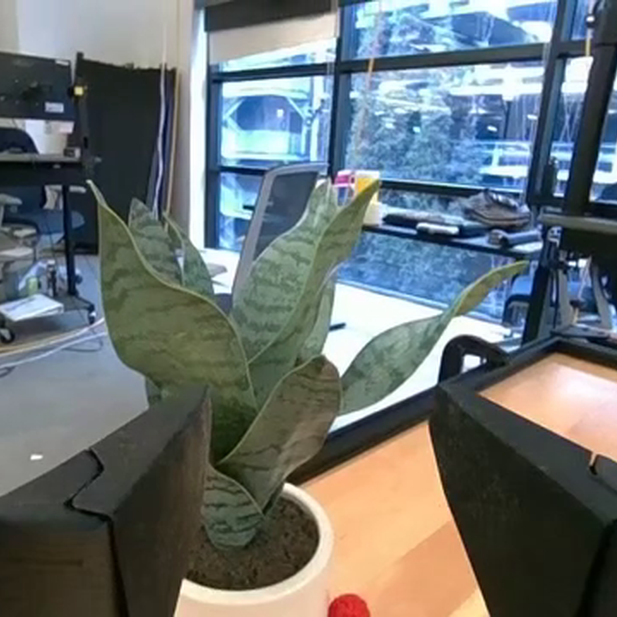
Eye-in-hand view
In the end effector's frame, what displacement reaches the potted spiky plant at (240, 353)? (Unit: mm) left by 23 mm, down by 28 mm, forward by 89 mm
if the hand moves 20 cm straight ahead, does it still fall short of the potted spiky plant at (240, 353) no
